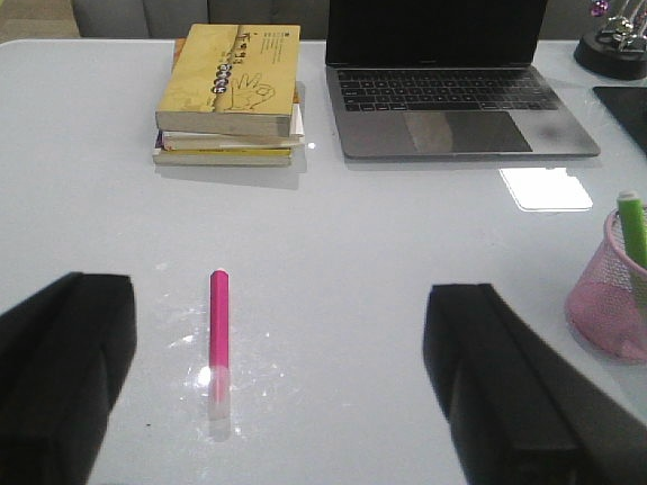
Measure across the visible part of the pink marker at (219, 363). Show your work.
True span ~ 12.4 cm
Edge pixels: (219, 270), (219, 419)
Span in pixels = 419 - 270 = 149 px
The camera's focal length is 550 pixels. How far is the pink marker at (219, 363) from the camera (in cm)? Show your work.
Depth = focal length * true span / span in pixels = 550 * 12.4 / 149 = 45.8 cm
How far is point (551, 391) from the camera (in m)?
0.075
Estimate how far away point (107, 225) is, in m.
0.545
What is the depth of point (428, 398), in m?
0.421
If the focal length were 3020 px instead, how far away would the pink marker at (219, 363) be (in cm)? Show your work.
Depth = focal length * true span / span in pixels = 3020 * 12.4 / 149 = 251.3 cm
